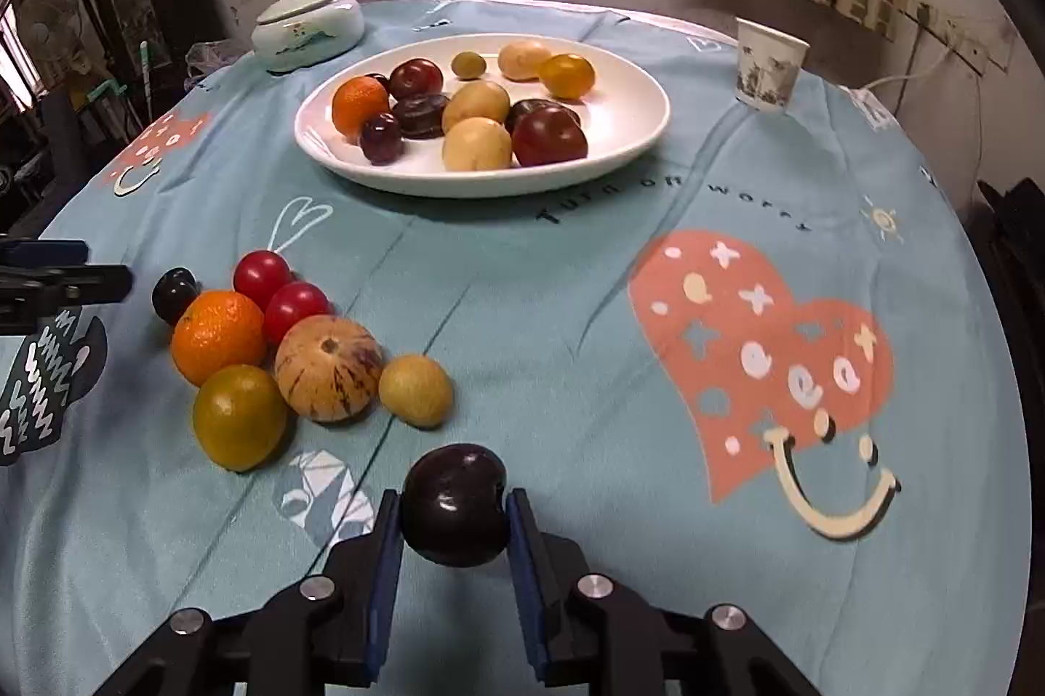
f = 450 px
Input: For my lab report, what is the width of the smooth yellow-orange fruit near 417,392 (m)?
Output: roughly 0.028 metres
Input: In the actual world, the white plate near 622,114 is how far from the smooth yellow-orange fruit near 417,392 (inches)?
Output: roughly 9.7 inches
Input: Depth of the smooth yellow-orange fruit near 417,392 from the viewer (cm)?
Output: roughly 15.8 centimetres
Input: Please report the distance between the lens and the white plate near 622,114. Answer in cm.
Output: roughly 24.9 centimetres
